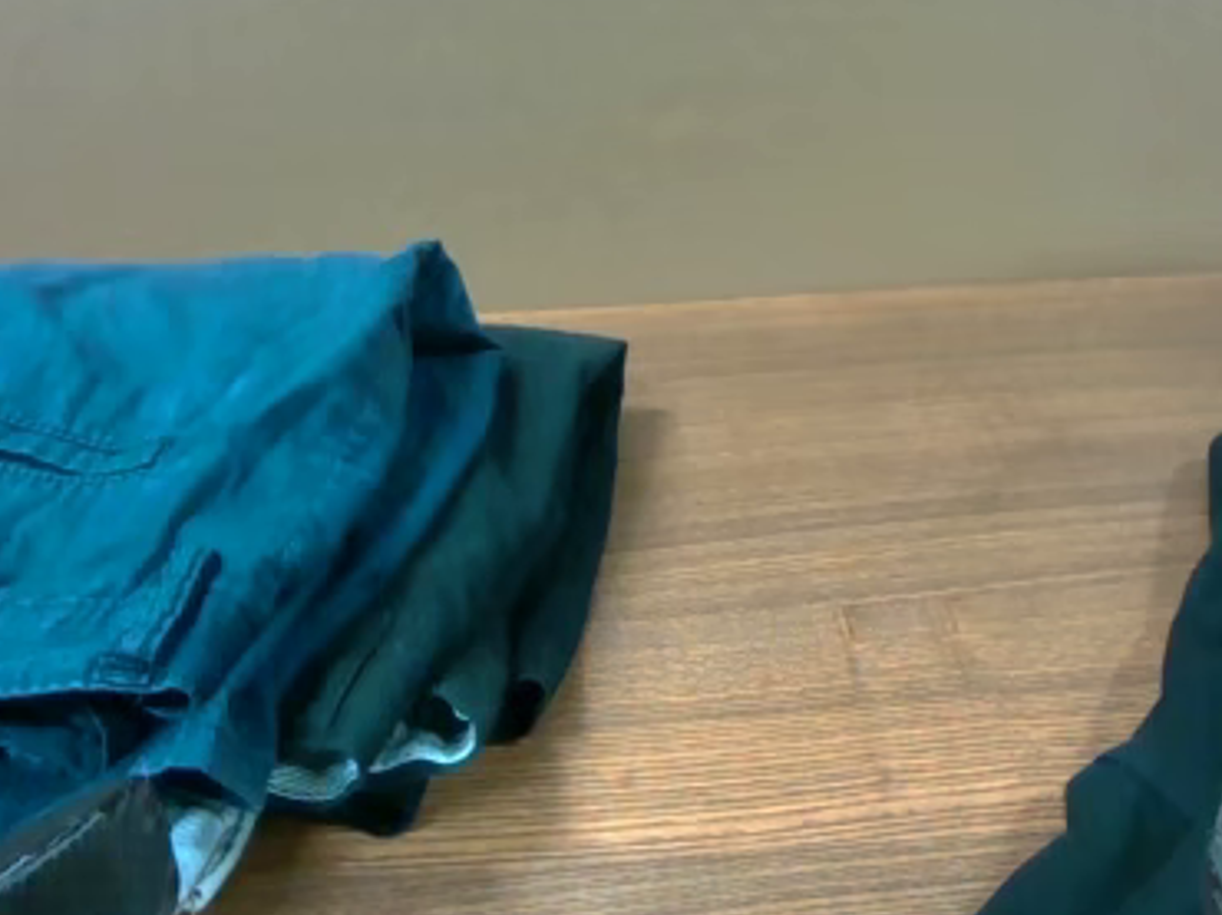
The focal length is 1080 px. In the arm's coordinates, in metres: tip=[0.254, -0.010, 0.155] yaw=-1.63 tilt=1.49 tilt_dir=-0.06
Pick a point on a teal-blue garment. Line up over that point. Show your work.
Teal-blue garment: pixel (47, 493)
Spot straight below the gripper: below the image
Offset right in the image ≈ -0.177 m
Offset up in the image ≈ 0.174 m
Image right, in the arm's axes = (cos(yaw), sin(yaw)) = (cos(-1.63), sin(-1.63)) = (-0.059, -0.998)
Image up, in the arm's axes = (-sin(yaw), cos(yaw)) = (0.998, -0.059)
Move = offset right · image right + offset up · image up = -0.177 · (-0.059, -0.998) + 0.174 · (0.998, -0.059) = (0.184, 0.166) m
New position = tip + move = (0.254, -0.010) + (0.184, 0.166) = (0.438, 0.156) m
Length of the move = √(0.184² + 0.166²) = 0.248 m
Already lined up (within 0.02 m)? 0.248 ≥ 0.02, so no
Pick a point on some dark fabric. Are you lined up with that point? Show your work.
Dark fabric: pixel (444, 668)
Spot straight below the gripper: below the image
Offset right in the image ≈ -0.071 m
Offset up in the image ≈ 0.153 m
Image right, in the arm's axes = (cos(yaw), sin(yaw)) = (cos(-1.63), sin(-1.63)) = (-0.059, -0.998)
Image up, in the arm's axes = (-sin(yaw), cos(yaw)) = (0.998, -0.059)
Move = offset right · image right + offset up · image up = -0.071 · (-0.059, -0.998) + 0.153 · (0.998, -0.059) = (0.157, 0.062) m
New position = tip + move = (0.254, -0.010) + (0.157, 0.062) = (0.411, 0.052) m
Length of the move = √(0.157² + 0.062²) = 0.169 m
Lined up (within 0.02 m)? 0.169 ≥ 0.02, so no
